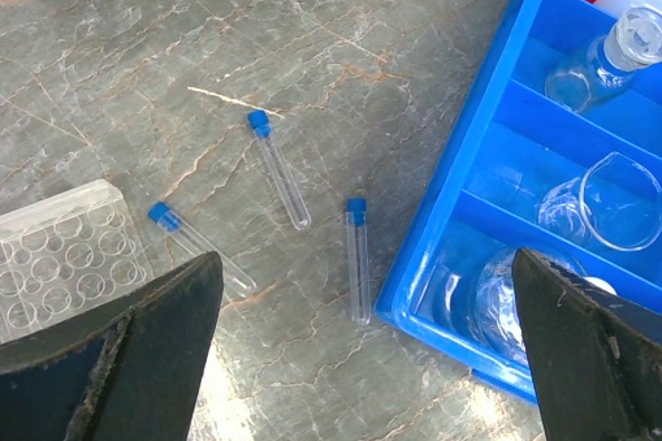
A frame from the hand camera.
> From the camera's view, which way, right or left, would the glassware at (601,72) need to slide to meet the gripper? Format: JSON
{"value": "left"}
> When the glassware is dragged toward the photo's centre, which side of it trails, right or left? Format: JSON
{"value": "right"}
